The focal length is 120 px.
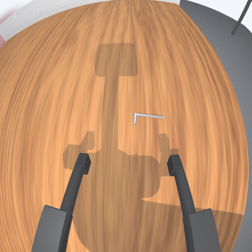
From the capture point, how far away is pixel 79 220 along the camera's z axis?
0.109m

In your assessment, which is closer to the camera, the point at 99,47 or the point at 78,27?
the point at 99,47

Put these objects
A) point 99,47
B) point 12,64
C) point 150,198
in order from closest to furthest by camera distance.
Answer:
point 150,198
point 99,47
point 12,64

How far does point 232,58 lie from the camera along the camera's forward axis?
3.476ft

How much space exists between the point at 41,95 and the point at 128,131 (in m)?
0.158

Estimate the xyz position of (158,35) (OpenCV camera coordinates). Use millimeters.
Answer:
(66, -186, 194)

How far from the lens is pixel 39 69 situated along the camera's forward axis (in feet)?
0.614

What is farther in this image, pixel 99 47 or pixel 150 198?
pixel 99 47

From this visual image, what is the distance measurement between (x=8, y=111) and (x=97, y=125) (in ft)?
0.689

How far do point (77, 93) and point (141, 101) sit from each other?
9.0cm

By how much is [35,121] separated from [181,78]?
0.756ft

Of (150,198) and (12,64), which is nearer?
(150,198)

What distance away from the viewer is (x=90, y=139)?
0.138 m

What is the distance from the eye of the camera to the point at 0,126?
15.4 centimetres

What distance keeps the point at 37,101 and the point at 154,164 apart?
20.1 centimetres

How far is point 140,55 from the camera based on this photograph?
0.176 m

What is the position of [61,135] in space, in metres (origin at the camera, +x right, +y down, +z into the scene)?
(-0.084, 0.012, 0.142)

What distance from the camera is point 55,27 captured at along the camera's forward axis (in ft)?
0.831

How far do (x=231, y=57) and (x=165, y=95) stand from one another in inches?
77.66

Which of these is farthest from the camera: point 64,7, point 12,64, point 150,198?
point 64,7

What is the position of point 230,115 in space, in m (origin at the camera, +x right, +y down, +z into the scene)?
(0.160, -0.015, 0.137)

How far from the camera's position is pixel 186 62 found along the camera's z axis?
0.168 meters

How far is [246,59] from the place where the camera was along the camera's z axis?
1075mm
